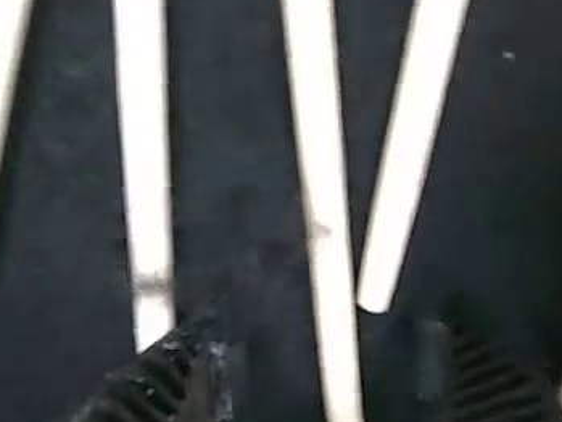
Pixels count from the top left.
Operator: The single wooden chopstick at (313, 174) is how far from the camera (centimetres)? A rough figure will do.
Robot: The camera is 11 centimetres from the single wooden chopstick at (313, 174).
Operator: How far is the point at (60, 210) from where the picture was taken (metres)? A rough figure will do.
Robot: That's 0.11 metres.
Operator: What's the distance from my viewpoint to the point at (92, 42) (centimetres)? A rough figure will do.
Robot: Approximately 11 centimetres.
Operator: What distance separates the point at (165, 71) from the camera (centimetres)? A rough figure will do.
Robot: It's roughly 11 centimetres from the lens.
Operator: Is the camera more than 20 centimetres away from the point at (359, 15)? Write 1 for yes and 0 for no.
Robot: 0
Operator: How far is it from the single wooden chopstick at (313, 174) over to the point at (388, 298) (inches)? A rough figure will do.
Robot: The distance is about 1 inch.
